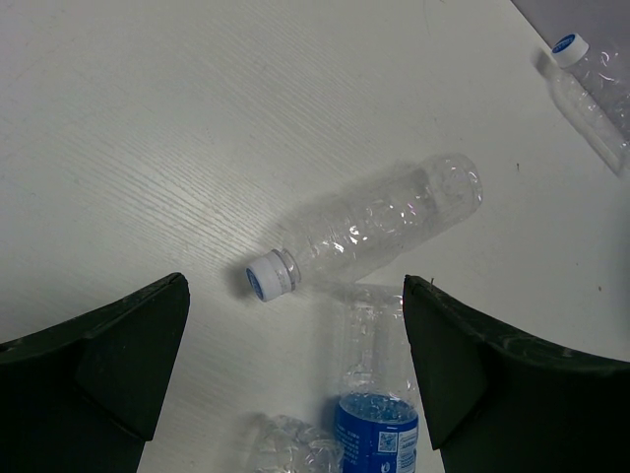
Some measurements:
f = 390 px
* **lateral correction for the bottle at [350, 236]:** right
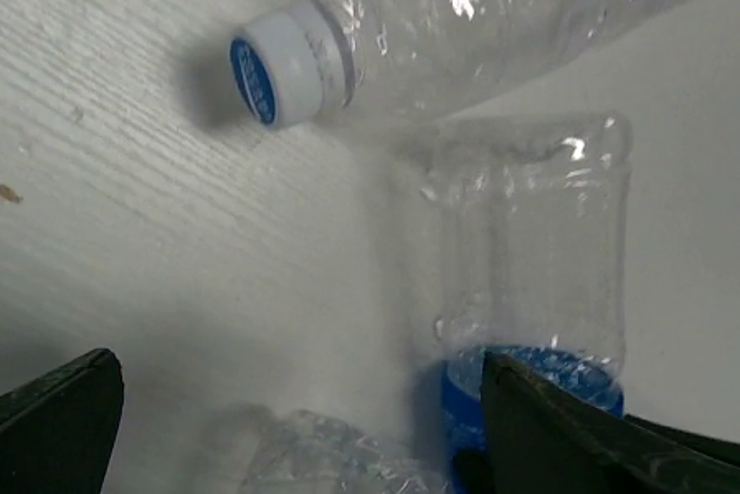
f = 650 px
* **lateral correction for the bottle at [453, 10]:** right
